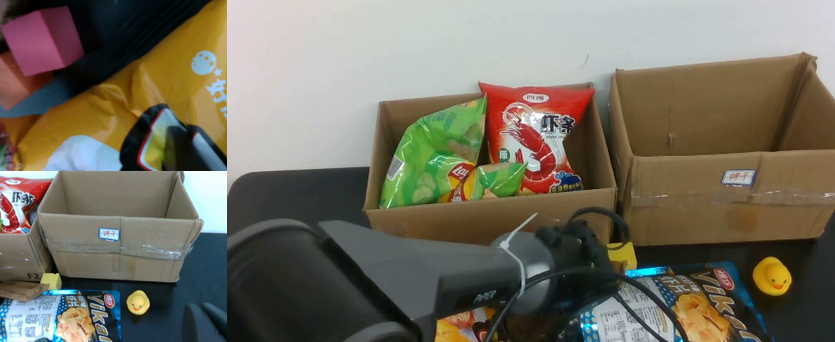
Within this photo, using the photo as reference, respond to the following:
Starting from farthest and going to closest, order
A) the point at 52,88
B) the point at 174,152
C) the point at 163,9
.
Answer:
the point at 52,88 → the point at 163,9 → the point at 174,152

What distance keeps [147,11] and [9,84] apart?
0.119m

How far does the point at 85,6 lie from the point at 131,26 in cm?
3.9

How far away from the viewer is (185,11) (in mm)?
148

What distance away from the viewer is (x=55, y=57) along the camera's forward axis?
5.74 inches

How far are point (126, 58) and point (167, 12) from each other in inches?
1.75

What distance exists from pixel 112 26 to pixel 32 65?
0.066m

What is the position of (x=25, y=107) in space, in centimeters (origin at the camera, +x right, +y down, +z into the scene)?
(-9.1, 2.0, 22.7)

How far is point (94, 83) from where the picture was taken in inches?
7.40

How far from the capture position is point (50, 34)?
140 mm

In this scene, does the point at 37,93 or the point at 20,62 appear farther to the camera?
the point at 37,93

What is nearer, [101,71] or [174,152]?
[174,152]

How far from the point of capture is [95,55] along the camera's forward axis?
0.179 metres

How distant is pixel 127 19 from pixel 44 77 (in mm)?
84

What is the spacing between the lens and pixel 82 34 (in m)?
0.175

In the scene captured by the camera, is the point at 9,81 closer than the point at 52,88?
Yes

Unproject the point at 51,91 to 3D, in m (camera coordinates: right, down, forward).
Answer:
(-0.058, 0.003, 0.208)

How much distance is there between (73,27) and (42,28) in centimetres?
3.2

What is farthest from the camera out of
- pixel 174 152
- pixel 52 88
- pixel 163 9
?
pixel 52 88

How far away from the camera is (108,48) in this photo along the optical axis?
17.4 centimetres

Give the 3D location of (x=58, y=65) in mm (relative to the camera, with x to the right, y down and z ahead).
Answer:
(-37, -16, 149)

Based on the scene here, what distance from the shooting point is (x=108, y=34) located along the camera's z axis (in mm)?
169

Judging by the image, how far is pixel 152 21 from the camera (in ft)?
0.513
